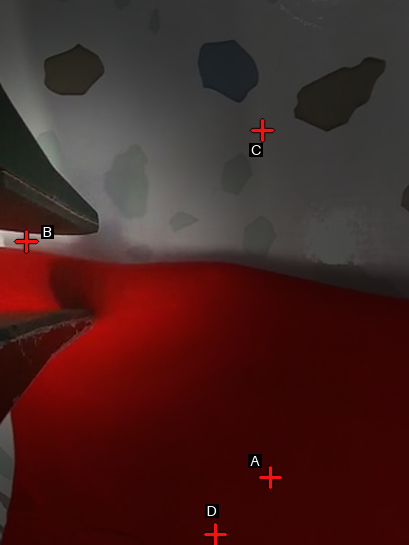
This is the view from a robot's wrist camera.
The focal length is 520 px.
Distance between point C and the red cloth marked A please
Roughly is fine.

10 cm

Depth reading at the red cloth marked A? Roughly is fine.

15 cm

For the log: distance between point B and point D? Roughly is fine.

11 cm

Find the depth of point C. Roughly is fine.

12 cm

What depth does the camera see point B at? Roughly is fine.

17 cm

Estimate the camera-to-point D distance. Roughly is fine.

16 cm

